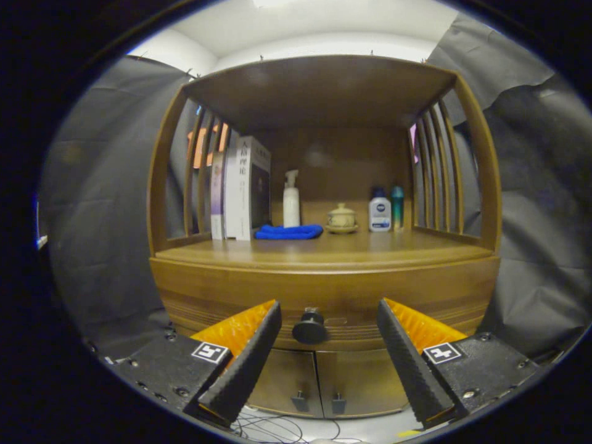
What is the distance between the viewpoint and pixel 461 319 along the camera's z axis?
18.3 centimetres

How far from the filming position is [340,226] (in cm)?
50.3

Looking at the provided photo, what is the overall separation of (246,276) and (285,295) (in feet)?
0.181

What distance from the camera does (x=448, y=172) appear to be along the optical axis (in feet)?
1.062

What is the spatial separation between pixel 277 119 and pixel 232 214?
33.1 cm

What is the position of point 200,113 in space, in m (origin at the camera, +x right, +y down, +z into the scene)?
(-0.247, -0.298, 0.383)

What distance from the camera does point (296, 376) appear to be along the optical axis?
0.800 ft

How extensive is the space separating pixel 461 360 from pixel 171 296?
36.8cm

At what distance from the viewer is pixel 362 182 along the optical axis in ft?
1.840

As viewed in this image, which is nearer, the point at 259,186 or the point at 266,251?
the point at 266,251

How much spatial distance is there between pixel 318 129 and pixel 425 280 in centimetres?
56.6

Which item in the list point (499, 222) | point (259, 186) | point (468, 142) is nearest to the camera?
point (499, 222)

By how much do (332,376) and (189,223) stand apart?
0.431 m

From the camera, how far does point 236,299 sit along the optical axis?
245mm

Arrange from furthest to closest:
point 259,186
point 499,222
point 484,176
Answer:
point 259,186 > point 484,176 > point 499,222

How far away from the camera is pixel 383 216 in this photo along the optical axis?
520mm

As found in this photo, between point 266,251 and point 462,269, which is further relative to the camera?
point 266,251

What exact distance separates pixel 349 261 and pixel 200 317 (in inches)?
9.91

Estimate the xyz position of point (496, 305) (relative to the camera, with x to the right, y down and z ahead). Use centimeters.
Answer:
(77.9, 38.7, 43.0)

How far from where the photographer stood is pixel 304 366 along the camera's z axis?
24.0cm

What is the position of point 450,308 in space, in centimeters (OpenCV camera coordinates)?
(20.1, 13.4, 18.8)

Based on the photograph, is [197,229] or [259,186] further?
[259,186]

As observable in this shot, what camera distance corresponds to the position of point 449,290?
0.618ft
